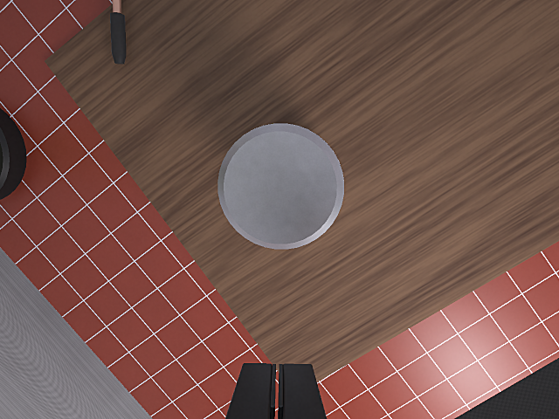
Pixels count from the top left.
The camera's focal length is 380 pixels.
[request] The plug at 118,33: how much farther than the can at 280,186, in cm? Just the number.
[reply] 10.1
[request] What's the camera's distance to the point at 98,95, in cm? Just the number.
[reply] 31.5
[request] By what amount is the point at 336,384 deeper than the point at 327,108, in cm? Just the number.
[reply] 4.6
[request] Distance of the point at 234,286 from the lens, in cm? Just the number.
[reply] 33.7
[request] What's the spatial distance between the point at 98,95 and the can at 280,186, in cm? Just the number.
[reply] 20.8
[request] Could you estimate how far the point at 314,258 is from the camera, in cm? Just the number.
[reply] 32.6
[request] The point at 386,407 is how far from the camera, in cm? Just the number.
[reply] 34.9
